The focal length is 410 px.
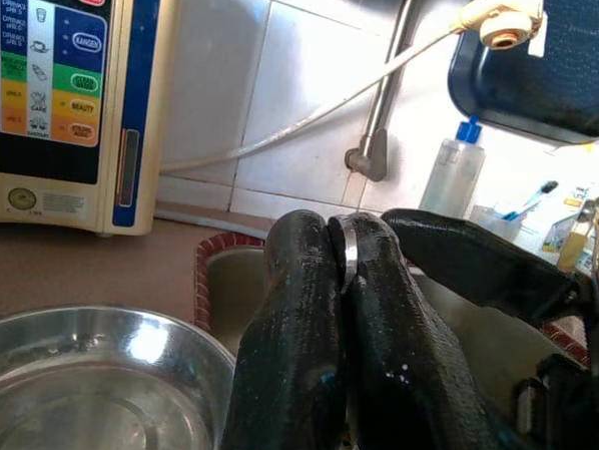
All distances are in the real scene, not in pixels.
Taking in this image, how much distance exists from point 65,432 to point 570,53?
661mm

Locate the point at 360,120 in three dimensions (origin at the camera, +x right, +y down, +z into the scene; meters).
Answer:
(0.084, -0.144, 0.554)

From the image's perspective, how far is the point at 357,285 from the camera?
72 mm

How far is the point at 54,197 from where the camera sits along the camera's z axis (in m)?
0.331

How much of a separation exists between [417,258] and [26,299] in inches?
10.65

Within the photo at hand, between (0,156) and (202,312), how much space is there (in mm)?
195

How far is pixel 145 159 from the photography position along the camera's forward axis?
0.346 meters

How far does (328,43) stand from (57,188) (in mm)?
357

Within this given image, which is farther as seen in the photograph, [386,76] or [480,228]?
[386,76]

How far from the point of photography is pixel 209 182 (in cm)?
52.9

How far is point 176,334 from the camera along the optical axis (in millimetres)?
250

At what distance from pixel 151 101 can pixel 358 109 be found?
0.302 meters

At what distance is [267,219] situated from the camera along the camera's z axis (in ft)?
1.831

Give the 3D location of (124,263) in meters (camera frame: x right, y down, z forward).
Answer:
(-0.156, 0.034, 0.362)

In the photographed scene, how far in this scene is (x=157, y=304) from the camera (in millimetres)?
320

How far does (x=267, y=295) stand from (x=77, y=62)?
0.311 metres

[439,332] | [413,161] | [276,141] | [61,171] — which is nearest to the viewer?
[439,332]

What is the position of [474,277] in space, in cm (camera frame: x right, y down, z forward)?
(7.2, 2.2, 16.5)

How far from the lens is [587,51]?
52.2 centimetres

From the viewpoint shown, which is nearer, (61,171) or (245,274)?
(61,171)

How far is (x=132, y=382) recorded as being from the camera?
0.241 m

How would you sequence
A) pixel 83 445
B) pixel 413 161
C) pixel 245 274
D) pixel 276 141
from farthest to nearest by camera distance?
pixel 413 161, pixel 276 141, pixel 245 274, pixel 83 445

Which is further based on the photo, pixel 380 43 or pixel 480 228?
pixel 380 43
